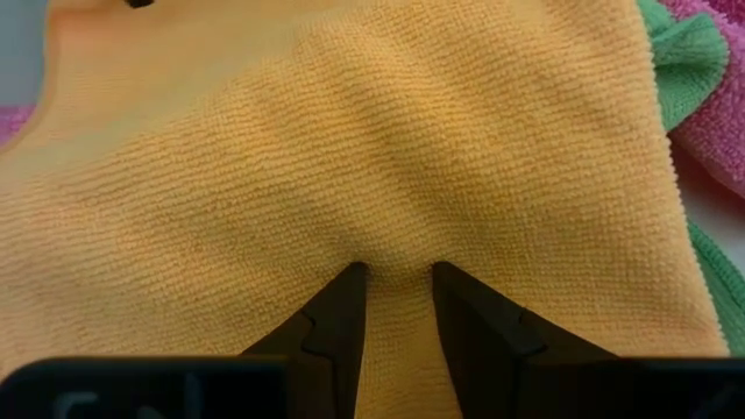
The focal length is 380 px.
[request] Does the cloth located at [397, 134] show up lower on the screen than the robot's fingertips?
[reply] no
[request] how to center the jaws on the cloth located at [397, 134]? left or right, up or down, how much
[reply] 0.1 inches left, 1.6 inches up
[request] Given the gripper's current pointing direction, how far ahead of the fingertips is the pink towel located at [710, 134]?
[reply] 1.6 inches
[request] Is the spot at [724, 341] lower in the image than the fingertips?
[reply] yes
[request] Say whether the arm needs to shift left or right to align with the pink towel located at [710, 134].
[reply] right
